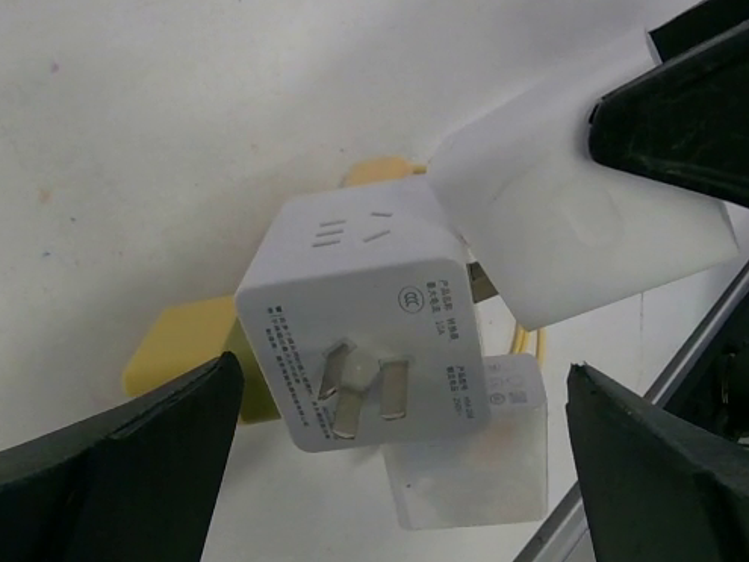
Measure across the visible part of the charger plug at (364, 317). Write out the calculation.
Physical size ~ 5.4 cm
Edge pixels: (247, 336), (471, 301)
Size in pixels = sqrt((471 - 247)**2 + (336 - 301)**2) = 227 px
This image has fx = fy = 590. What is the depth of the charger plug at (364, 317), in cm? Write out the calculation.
Depth = focal length * physical size / size in pixels = 590 * 5.4 / 227 = 14.0 cm
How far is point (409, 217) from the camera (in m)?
0.157
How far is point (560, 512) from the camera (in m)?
0.328
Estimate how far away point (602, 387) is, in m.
0.123
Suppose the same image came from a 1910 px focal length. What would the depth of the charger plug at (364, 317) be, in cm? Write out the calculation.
Depth = focal length * physical size / size in pixels = 1910 * 5.4 / 227 = 45.4 cm
